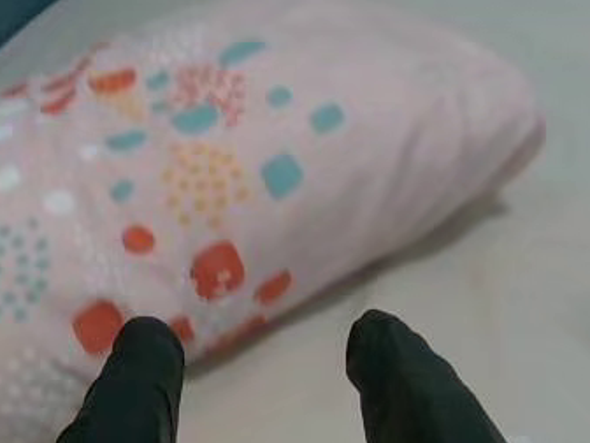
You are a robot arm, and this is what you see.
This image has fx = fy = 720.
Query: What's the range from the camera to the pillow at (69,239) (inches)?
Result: Around 15.8 inches
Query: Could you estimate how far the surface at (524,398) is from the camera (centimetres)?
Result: Around 43.5 centimetres
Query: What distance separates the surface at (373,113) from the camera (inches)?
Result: Around 18.1 inches
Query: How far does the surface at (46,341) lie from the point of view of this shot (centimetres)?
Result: Around 38.3 centimetres
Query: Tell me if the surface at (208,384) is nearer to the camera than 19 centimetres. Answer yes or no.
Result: No
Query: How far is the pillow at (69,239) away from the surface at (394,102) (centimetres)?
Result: Around 22.0 centimetres
